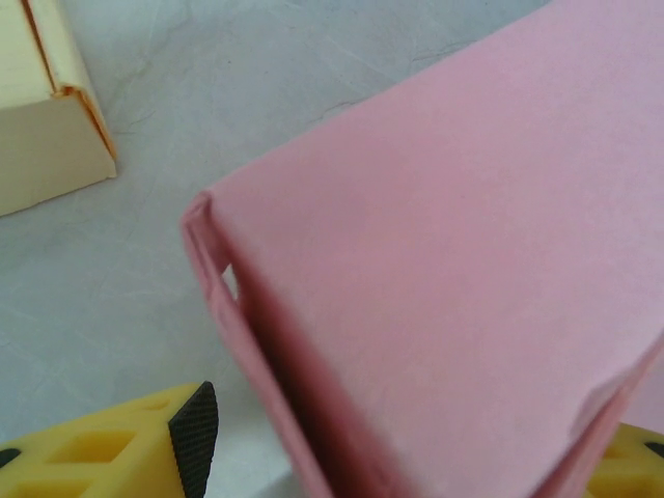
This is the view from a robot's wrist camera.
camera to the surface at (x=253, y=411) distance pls Around 0.128 m.
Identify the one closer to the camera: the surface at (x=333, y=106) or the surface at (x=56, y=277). The surface at (x=56, y=277).
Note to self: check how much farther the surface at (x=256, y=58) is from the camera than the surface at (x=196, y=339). Around 0.020 m.
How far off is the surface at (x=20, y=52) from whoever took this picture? Around 0.087 m.
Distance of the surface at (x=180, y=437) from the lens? Around 0.073 m.
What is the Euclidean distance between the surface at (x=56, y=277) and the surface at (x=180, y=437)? Around 0.075 m.
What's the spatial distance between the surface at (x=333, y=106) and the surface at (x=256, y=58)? Around 0.032 m.
